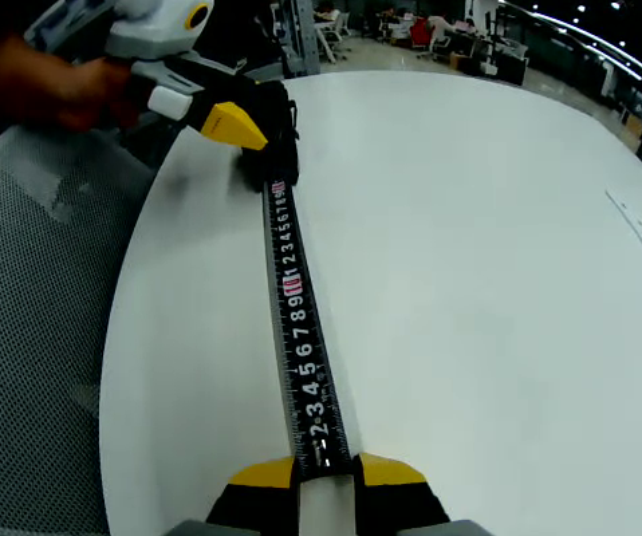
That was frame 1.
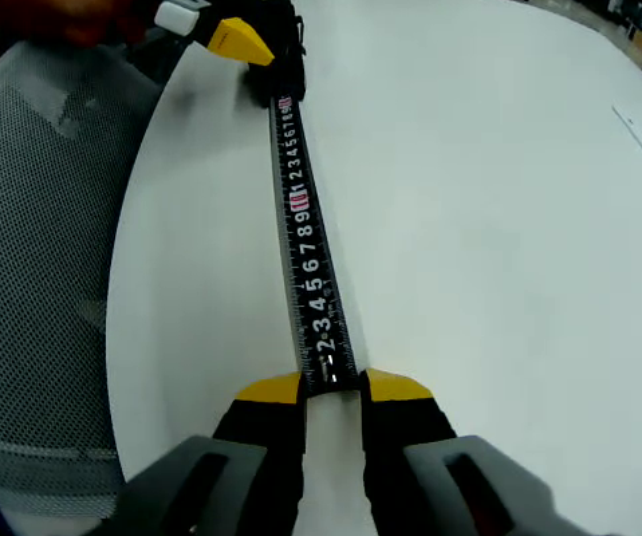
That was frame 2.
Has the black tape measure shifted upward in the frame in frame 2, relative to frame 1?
yes
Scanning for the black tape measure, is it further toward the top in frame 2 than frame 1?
yes
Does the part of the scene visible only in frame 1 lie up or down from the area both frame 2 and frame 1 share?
up
